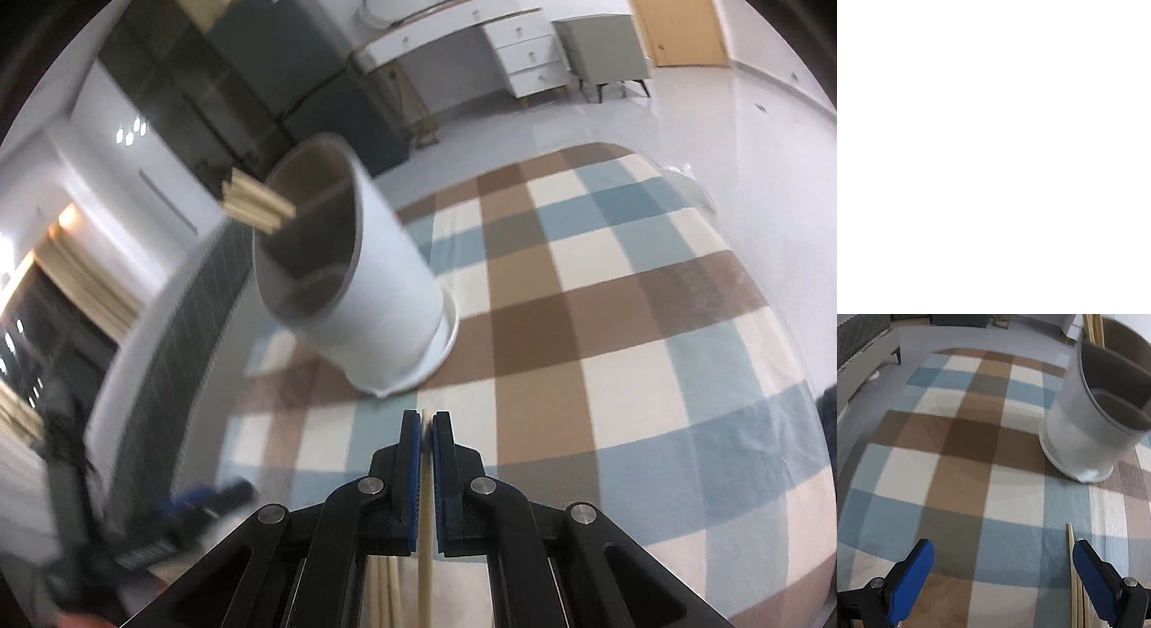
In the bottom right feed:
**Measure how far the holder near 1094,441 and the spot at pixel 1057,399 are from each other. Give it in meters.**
around 0.062 meters

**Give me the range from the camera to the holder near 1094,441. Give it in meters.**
around 0.167 meters

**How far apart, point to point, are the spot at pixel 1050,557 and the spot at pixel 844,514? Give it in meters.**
around 0.230 meters

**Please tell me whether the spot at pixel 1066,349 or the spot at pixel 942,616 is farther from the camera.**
the spot at pixel 1066,349

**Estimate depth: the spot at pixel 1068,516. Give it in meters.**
around 0.204 meters

